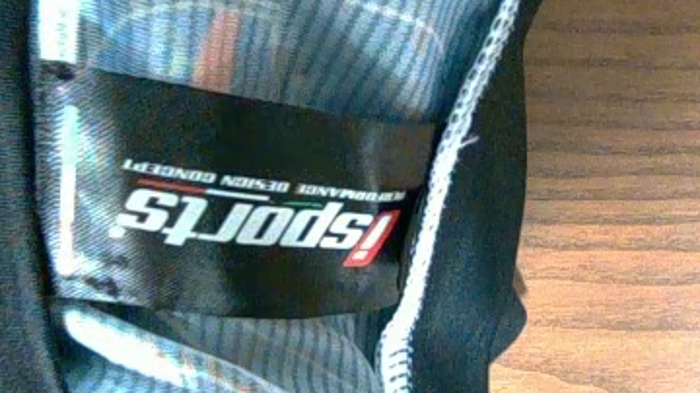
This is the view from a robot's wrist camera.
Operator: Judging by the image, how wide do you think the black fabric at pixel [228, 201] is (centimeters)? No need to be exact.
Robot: Around 3 centimeters across.
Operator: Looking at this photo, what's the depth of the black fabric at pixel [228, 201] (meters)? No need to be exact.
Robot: Close to 0.08 meters.
